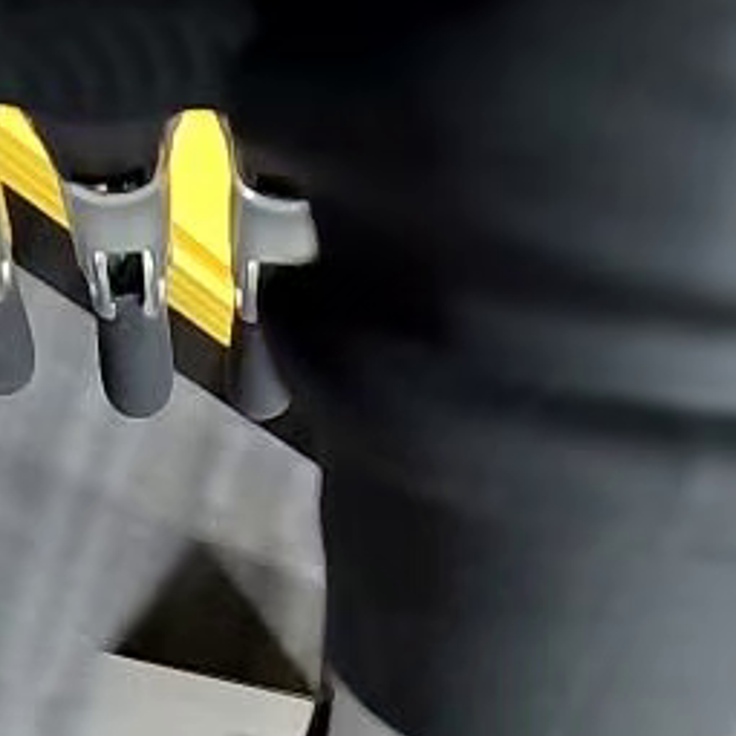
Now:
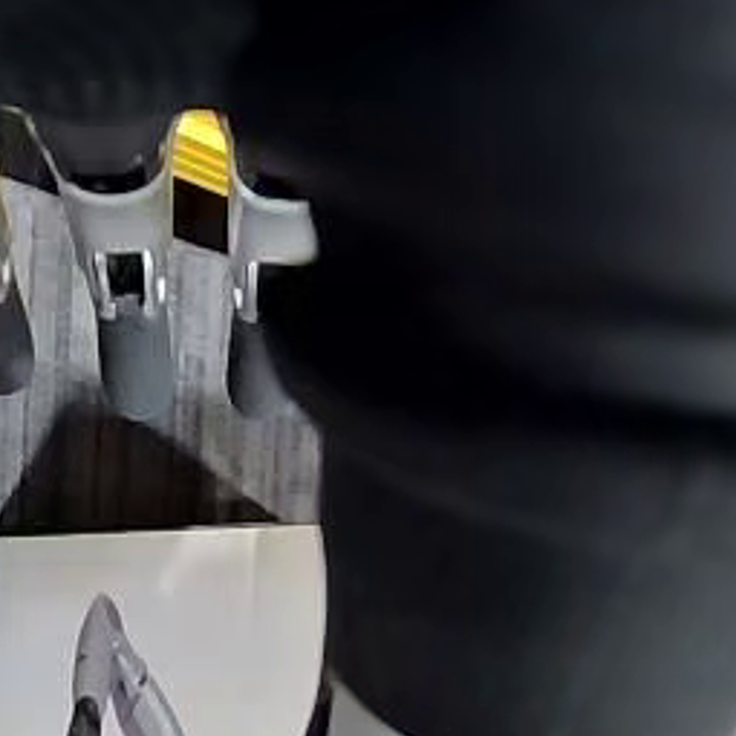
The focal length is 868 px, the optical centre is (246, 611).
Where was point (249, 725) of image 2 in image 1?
out of view
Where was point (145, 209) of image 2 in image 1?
on the gripper
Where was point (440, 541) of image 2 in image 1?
on the gripper
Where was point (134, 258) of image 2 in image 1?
on the gripper
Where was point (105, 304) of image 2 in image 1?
on the gripper
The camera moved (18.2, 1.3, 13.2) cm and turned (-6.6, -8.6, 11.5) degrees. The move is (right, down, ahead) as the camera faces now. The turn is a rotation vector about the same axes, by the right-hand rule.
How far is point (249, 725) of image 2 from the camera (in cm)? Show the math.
Same point in image 1: out of view, so can't triangulate
Estimated depth ≈ 38.6 cm
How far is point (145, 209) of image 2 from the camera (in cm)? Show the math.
Same point in image 1: it moves with the camera, so can't triangulate
Estimated depth ≈ 13.7 cm
